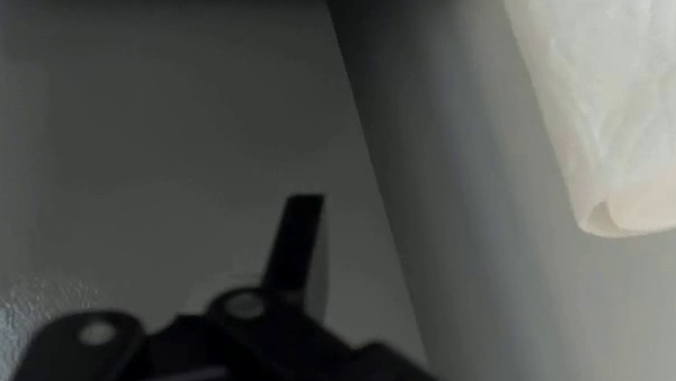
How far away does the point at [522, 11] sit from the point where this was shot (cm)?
The camera is 19.5 centimetres from the point at [522, 11].

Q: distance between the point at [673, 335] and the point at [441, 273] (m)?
Roughly 0.207 metres in a straight line.

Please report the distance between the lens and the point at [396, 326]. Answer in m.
Close to 0.578 metres.

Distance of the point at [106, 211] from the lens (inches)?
Estimated at 20.8 inches.

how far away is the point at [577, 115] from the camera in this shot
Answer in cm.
I'd say 17.7 centimetres.

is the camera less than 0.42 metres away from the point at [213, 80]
No.

